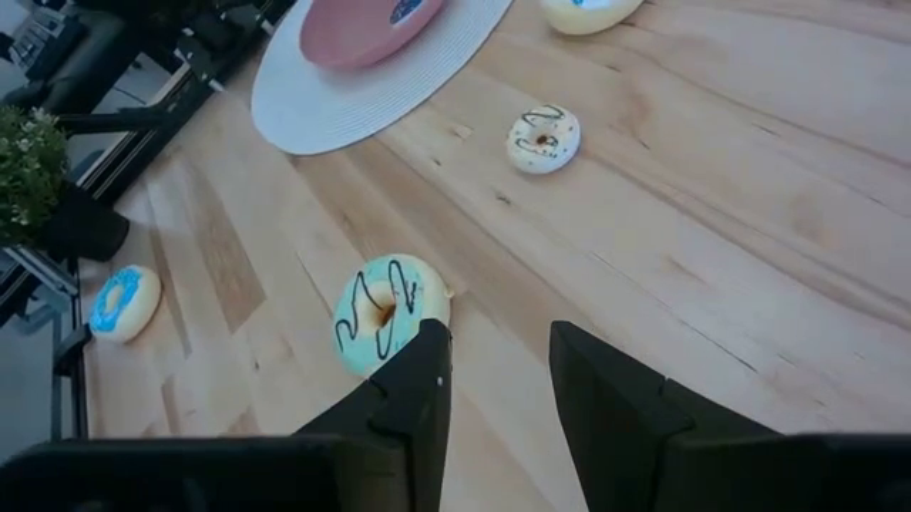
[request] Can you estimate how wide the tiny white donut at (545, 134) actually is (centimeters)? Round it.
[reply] 5 cm
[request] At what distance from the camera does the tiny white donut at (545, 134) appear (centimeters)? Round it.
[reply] 30 cm
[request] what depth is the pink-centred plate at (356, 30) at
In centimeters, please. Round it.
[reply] 49 cm
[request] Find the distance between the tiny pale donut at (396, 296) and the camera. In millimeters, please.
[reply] 286 mm
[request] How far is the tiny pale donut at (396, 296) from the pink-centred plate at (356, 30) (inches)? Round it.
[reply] 14 in
